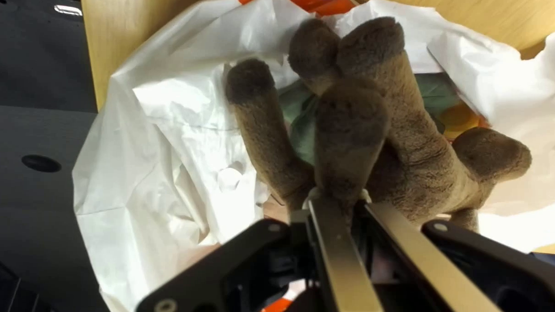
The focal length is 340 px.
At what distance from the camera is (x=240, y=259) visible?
98mm

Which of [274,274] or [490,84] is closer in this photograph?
[274,274]

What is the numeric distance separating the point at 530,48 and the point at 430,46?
9.5 centimetres

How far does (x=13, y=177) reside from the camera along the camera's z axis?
72.11 inches

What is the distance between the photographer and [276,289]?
118mm

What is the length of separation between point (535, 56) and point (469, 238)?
0.740ft

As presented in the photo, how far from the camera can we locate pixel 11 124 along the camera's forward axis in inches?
58.01

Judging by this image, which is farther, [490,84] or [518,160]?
[490,84]

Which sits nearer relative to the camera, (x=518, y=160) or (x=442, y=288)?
(x=442, y=288)

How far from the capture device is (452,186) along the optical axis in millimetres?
162

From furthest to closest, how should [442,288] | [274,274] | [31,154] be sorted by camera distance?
[31,154] → [274,274] → [442,288]

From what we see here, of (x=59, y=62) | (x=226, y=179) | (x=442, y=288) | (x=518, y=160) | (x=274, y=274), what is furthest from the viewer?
(x=59, y=62)

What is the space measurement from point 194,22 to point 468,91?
19.4cm

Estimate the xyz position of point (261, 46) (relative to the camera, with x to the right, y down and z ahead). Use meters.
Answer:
(-0.010, -0.066, 0.203)

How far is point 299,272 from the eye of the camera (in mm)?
121

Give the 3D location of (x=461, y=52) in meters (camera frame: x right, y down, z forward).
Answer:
(0.124, -0.070, 0.228)

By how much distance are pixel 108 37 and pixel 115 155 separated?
0.082 m

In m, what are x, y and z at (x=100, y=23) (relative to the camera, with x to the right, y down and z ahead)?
(-0.118, -0.089, 0.224)

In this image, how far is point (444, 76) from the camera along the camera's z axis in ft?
0.817

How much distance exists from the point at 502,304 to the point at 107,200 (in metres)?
0.231

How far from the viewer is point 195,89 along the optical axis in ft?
0.648

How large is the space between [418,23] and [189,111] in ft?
0.527

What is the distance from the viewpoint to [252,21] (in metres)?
0.194
